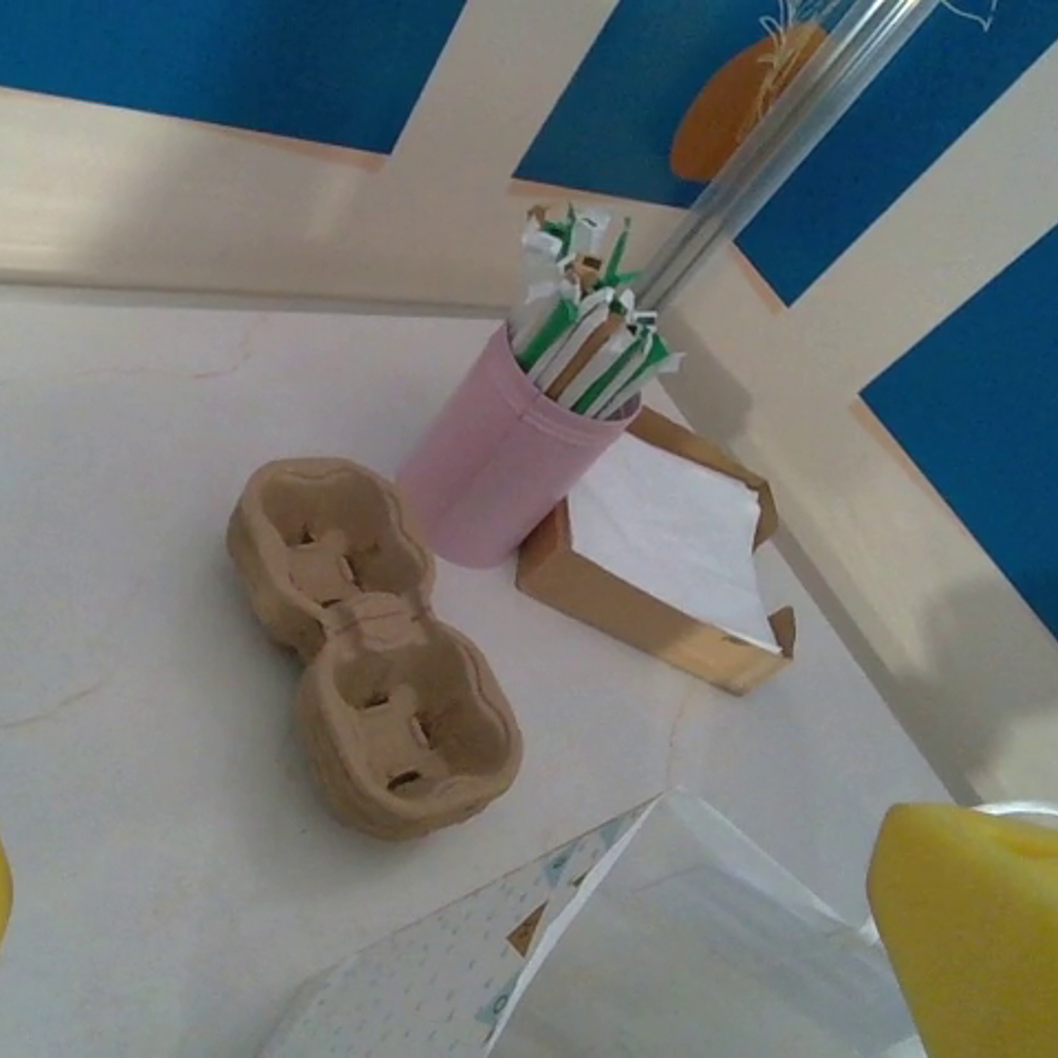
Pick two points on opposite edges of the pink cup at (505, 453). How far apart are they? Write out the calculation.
True size ≈ 9.7 cm
Edge pixels: (443, 410), (564, 495)
Size in pixels = sqrt((564 - 443)^2 + (495 - 410)^2) = 148 px
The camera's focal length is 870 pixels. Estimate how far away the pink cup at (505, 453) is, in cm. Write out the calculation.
Depth = focal length * true size / size in pixels = 870 * 9.7 / 148 = 57.0 cm
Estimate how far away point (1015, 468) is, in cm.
71.2
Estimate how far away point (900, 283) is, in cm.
76.8
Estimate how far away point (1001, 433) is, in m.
0.718
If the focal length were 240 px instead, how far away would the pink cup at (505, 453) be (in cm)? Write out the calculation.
Depth = focal length * true size / size in pixels = 240 * 9.7 / 148 = 15.7 cm
